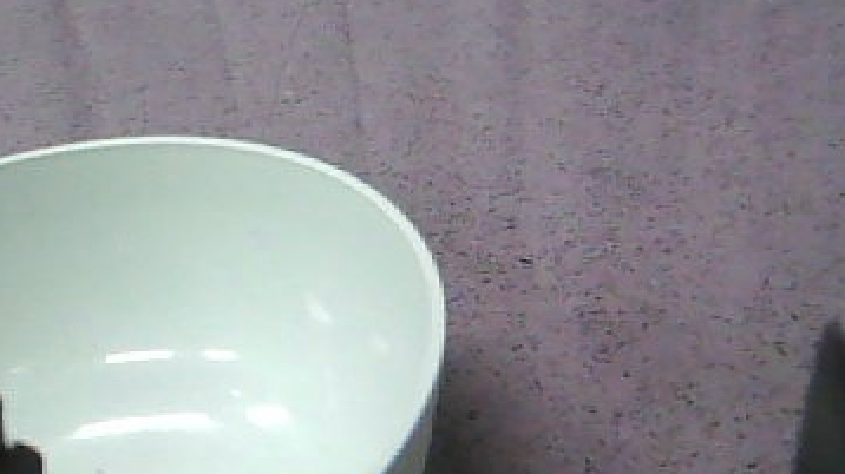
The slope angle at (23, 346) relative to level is 68 degrees.
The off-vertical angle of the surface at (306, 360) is 22 degrees.
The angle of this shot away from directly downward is 56 degrees.
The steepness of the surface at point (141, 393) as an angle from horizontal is 41 degrees.
